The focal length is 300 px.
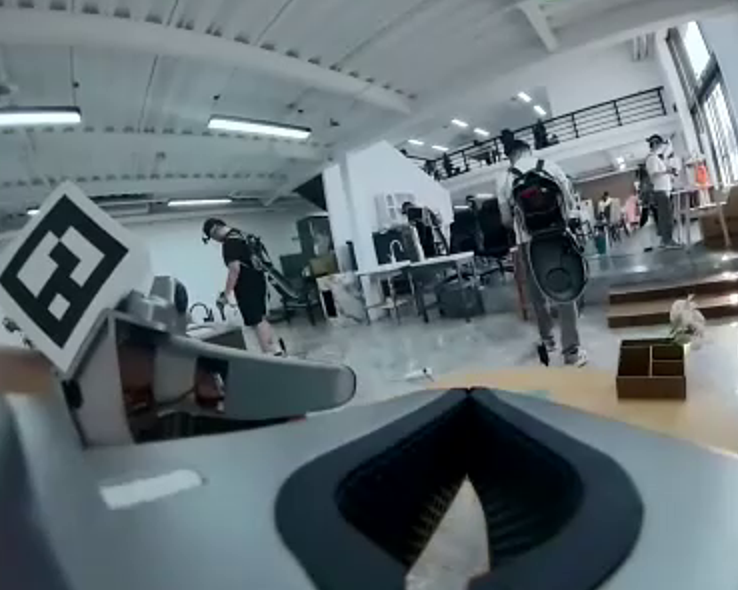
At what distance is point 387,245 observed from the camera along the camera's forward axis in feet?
14.703

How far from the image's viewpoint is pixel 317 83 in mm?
2455

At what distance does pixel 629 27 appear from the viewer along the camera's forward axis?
4.191 ft

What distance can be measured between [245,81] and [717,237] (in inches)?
210.03

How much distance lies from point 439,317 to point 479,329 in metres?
0.898

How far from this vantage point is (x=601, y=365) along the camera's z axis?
149.7cm

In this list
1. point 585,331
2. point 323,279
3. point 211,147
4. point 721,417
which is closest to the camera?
point 721,417

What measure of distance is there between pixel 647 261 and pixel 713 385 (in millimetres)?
2804

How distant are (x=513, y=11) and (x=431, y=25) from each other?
0.722 metres

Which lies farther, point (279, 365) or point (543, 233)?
point (543, 233)

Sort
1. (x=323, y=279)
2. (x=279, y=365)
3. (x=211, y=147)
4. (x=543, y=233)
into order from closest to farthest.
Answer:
(x=279, y=365), (x=543, y=233), (x=211, y=147), (x=323, y=279)

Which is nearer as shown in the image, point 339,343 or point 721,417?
point 721,417

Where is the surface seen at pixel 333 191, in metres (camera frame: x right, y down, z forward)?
(-0.666, -1.730, 5.058)

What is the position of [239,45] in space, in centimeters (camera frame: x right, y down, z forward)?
(-118.0, -185.6, 194.2)

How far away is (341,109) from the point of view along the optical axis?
3.350 meters

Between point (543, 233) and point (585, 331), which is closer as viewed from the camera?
point (543, 233)

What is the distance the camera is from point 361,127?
3953 mm

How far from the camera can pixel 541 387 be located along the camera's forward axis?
33.72 inches

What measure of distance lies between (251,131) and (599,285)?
3.838 m

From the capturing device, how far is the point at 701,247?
197.6 cm

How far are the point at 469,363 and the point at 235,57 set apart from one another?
9.902 feet

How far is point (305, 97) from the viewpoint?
2.971 meters

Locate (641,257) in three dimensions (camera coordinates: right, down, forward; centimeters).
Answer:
(311.9, -33.4, 254.2)
